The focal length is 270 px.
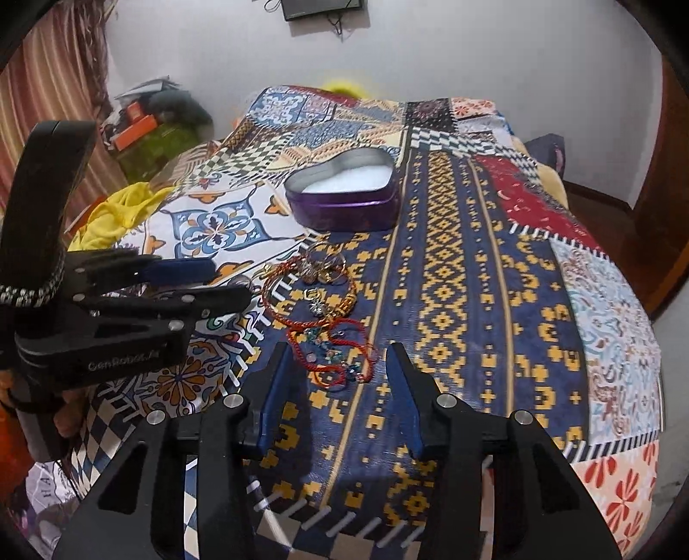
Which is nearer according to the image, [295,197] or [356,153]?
[295,197]

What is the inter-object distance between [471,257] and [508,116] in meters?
1.46

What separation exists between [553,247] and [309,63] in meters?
1.49

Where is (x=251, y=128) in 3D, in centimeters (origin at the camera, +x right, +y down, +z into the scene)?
(-19.7, -36.7, 52.4)

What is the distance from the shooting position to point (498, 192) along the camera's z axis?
199 mm

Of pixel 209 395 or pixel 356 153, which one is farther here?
pixel 356 153

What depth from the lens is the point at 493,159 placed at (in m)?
0.29

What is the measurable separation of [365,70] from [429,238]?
136.2 centimetres

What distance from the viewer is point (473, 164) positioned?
0.24m

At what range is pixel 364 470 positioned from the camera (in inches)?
3.49

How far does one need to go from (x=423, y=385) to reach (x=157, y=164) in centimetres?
163.3

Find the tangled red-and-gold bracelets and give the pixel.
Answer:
[327,328]

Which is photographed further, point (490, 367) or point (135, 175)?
point (135, 175)

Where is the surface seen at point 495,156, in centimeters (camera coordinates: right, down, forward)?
(22.9, -18.3, 29.8)

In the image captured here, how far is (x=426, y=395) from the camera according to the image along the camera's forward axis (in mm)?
79

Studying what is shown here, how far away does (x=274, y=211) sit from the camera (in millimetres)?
250

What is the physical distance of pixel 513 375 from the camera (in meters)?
0.10

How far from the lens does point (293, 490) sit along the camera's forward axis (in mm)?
84
